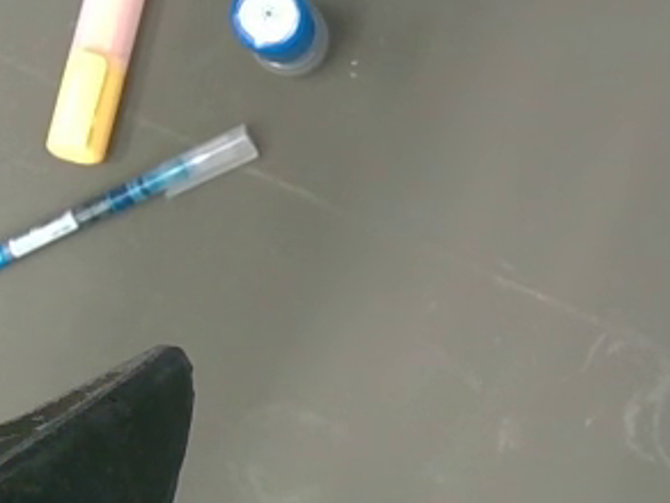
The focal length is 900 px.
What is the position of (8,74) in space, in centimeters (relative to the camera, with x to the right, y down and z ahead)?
(-13.7, -7.5, 40.6)

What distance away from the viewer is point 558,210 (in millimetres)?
387

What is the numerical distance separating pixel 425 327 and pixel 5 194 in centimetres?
18.9

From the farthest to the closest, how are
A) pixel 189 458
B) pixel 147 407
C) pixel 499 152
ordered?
pixel 189 458 > pixel 499 152 > pixel 147 407

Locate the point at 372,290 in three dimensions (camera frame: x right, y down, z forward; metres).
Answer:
(0.018, 0.017, 0.398)

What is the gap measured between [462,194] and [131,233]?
0.472ft

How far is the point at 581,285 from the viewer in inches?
15.29

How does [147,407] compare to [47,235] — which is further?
[47,235]

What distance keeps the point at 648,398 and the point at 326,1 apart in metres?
0.225

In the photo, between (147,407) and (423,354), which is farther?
(423,354)

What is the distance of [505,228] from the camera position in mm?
390

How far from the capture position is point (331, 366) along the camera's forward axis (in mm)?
403

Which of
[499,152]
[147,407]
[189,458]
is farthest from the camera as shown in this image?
[189,458]

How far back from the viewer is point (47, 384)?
1.367 ft

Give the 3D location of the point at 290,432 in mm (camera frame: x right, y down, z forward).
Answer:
(-19, 80, 407)

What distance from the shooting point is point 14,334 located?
416mm

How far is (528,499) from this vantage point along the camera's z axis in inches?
15.70

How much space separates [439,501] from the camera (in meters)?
0.403

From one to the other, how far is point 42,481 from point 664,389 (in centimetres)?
33.8

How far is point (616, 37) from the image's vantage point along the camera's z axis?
0.378 metres

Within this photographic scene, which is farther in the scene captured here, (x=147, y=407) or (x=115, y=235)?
(x=115, y=235)

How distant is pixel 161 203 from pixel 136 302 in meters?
0.045

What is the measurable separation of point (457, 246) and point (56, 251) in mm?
173
